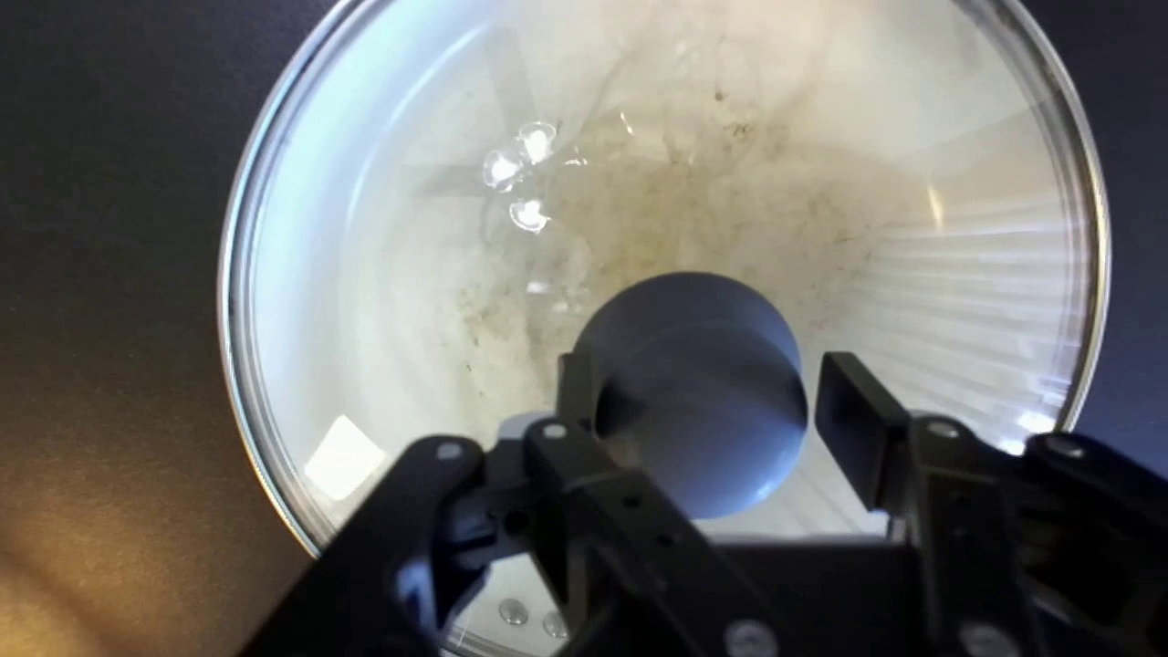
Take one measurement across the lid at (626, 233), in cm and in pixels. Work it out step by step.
Real size ~ 26.2 cm
Edge pixels: (220, 292), (1097, 167)
Size in the image = sqrt((1097 - 220)**2 + (292 - 167)**2) = 886 px
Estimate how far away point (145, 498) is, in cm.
30.1
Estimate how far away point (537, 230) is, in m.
0.27
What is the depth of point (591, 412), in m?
0.13
